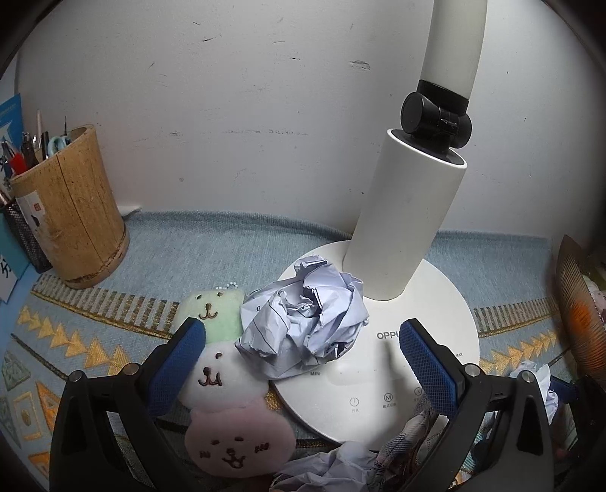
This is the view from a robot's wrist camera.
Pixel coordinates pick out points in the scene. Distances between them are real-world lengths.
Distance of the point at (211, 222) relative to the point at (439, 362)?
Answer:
The point at (211, 222) lies at a distance from the point at (439, 362) of about 8.4 in.
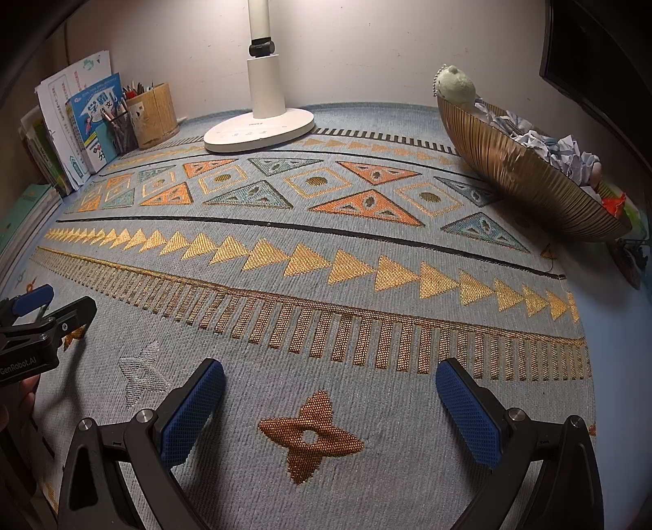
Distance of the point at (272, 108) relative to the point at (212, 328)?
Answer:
The point at (272, 108) lies at a distance from the point at (212, 328) of about 13.6 in.
